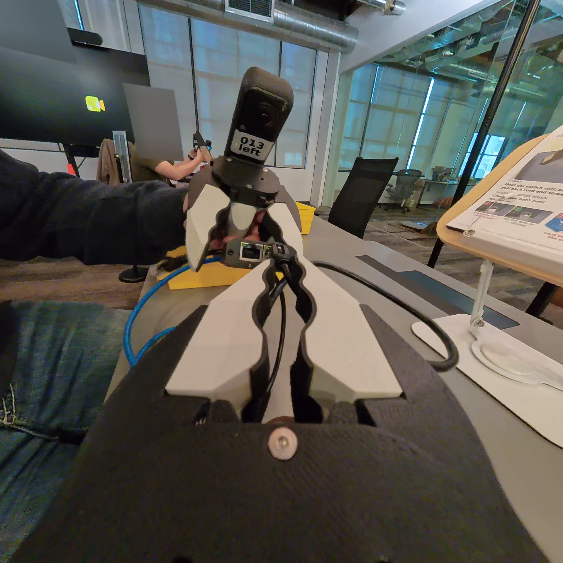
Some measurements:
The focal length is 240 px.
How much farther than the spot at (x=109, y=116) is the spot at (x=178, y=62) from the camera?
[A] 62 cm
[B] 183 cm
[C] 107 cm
[C]
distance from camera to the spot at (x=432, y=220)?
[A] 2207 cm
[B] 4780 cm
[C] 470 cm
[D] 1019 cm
[C]
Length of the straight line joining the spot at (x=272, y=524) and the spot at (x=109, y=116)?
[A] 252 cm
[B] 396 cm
[B]
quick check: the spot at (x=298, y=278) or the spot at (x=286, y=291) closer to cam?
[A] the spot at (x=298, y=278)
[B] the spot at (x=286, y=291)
[A]
